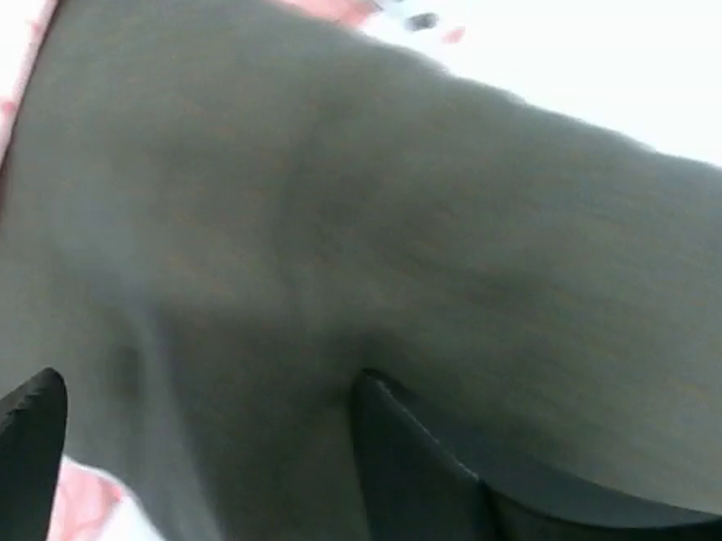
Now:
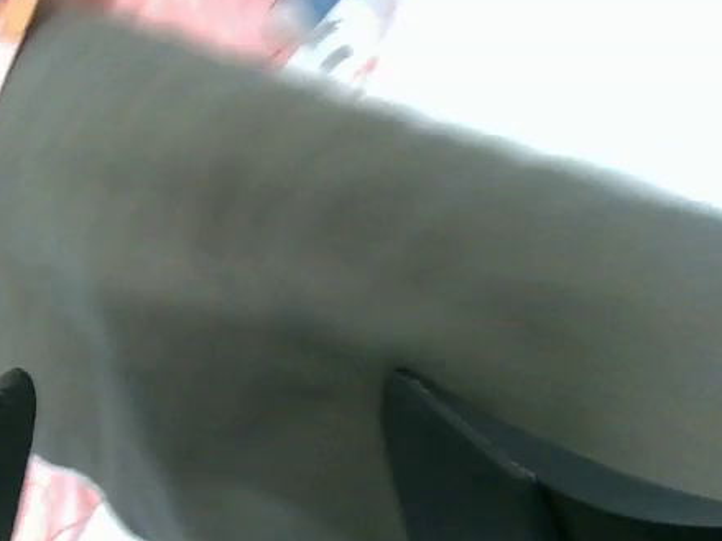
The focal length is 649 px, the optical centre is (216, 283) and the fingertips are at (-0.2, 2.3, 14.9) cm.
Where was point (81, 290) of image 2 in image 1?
[120, 280]
